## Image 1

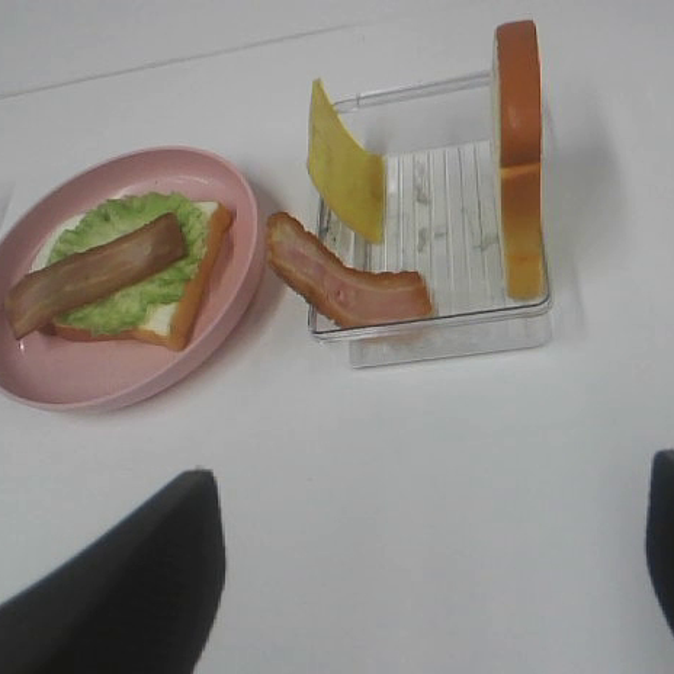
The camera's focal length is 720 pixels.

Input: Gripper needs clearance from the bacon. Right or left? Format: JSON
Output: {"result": "right"}
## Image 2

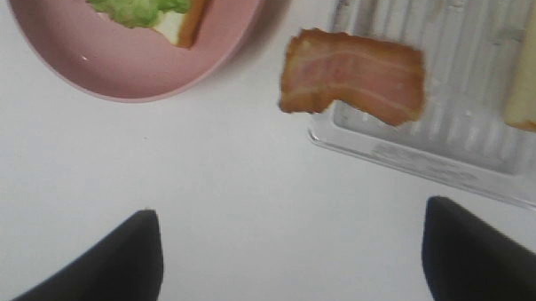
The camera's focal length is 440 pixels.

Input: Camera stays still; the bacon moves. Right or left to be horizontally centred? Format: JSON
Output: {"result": "left"}
